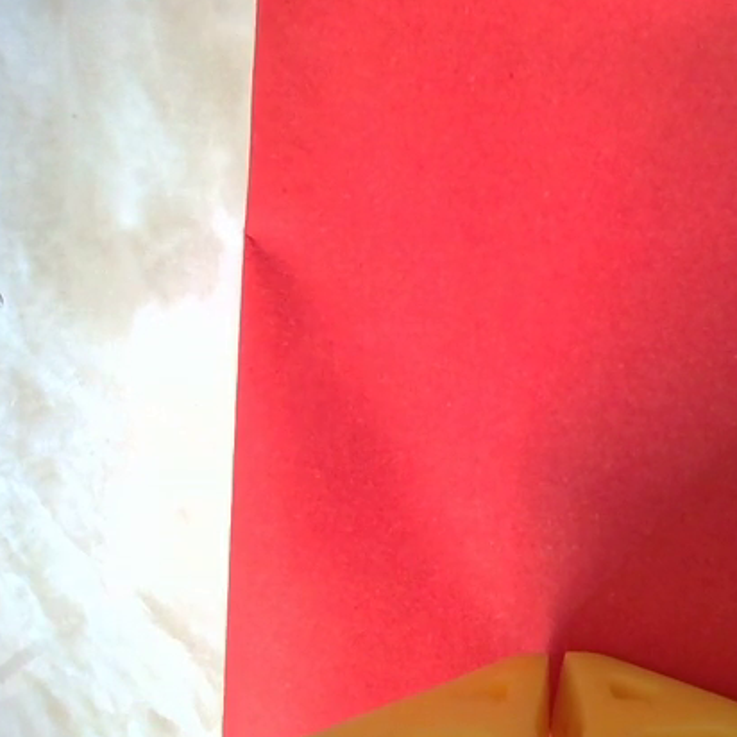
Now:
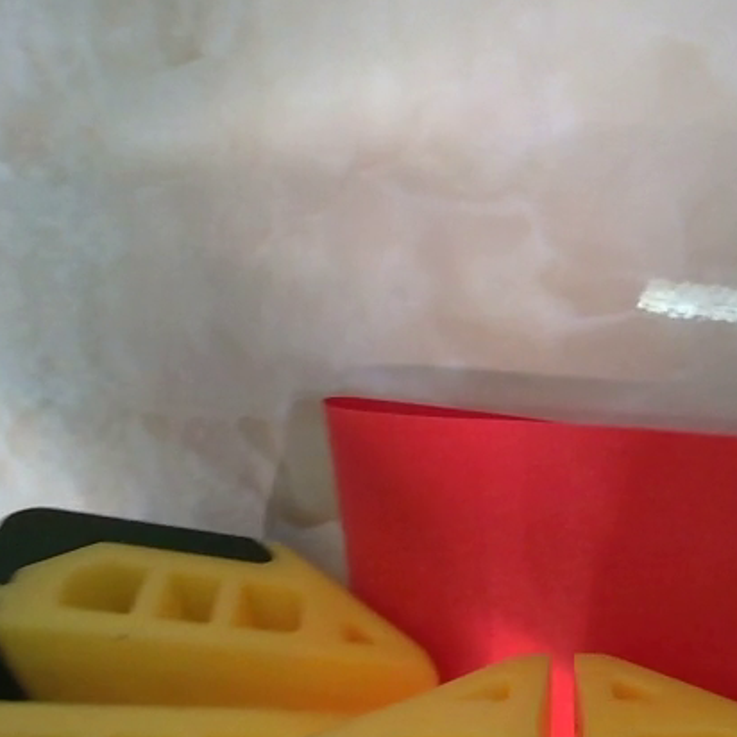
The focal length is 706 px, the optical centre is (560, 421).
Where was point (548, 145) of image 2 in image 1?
out of view
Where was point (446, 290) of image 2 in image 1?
out of view
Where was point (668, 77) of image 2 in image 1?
out of view
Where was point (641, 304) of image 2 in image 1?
out of view
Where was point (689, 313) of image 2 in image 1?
out of view
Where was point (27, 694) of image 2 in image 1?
out of view
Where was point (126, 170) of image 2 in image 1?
out of view
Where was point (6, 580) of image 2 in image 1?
out of view
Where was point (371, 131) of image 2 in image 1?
out of view
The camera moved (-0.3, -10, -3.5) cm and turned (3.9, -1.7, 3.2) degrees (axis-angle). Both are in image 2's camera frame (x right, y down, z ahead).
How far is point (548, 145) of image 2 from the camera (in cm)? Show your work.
In image 1: out of view, so can't triangulate
Depth ≈ 8.9 cm
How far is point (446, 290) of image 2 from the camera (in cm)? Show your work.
In image 1: out of view, so can't triangulate
Depth ≈ 10.2 cm
